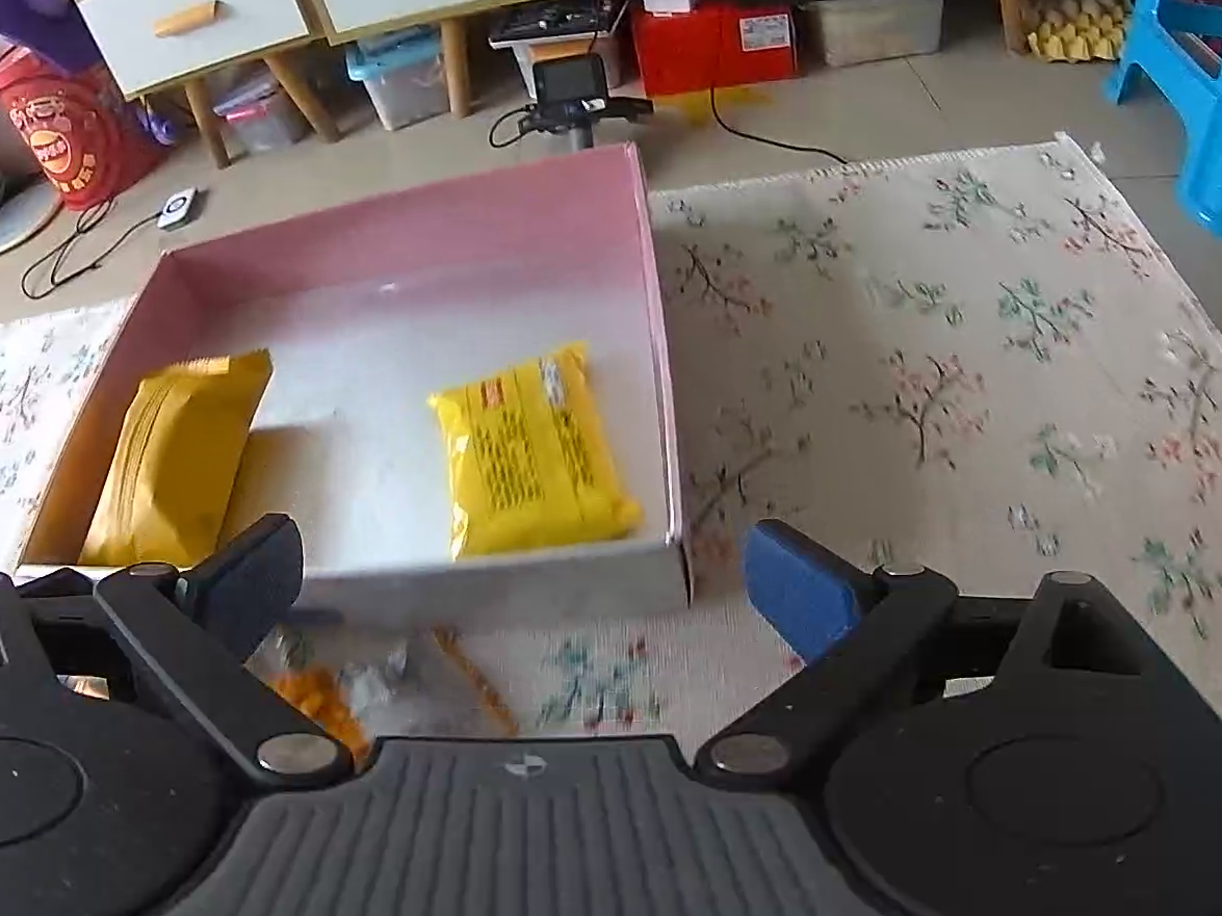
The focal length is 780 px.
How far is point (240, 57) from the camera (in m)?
1.059
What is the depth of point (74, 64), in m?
1.117
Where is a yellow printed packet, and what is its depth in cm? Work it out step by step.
Pixel: (529, 445)
Edges: (447, 464), (607, 440)
Span in pixels = √((607 − 447)² + (464 − 440)²) = 162 px
Actual span ≈ 5.5 cm
Distance from the camera = focal length × actual span / span in pixels = 780 × 5.5 / 162 = 26.5 cm
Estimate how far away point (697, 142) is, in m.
0.977
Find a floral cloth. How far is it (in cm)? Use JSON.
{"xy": [991, 357], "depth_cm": 26.5}
